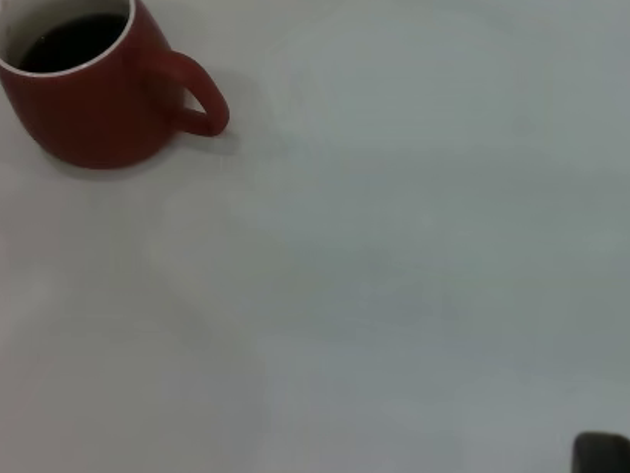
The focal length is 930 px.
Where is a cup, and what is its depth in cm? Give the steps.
Position in the image: (94, 111)
Edge pixels: (32, 137), (157, 26)
Span in the image = sqrt((157 - 32)^2 + (137 - 26)^2) = 167 px
Physical span ≈ 10.0 cm
Depth = focal length * physical span / span in the image = 930 * 10.0 / 167 = 55.7 cm
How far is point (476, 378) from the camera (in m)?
0.510
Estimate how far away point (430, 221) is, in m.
0.560
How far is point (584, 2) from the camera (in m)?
0.650
